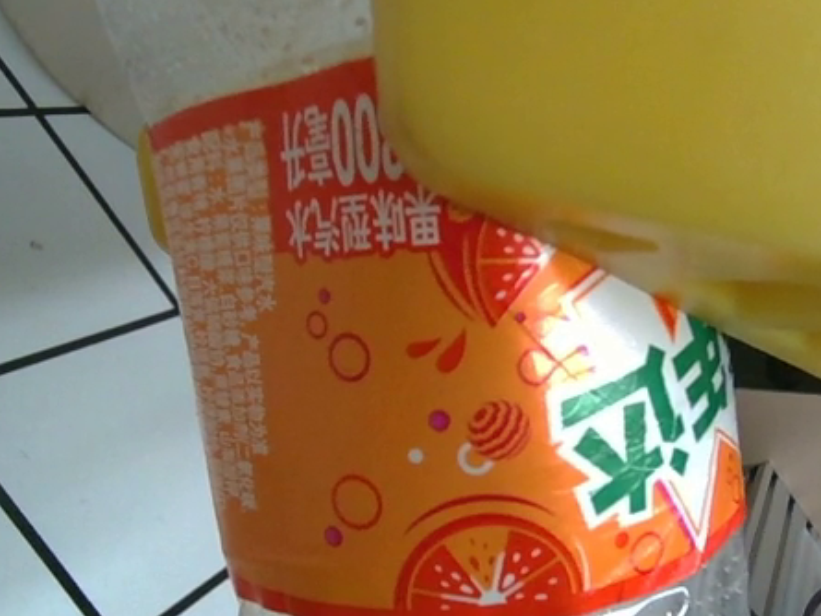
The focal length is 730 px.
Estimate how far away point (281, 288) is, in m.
0.06
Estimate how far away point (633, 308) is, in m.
0.06
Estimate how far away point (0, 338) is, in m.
0.25
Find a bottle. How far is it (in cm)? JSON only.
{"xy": [473, 438], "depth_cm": 5.8}
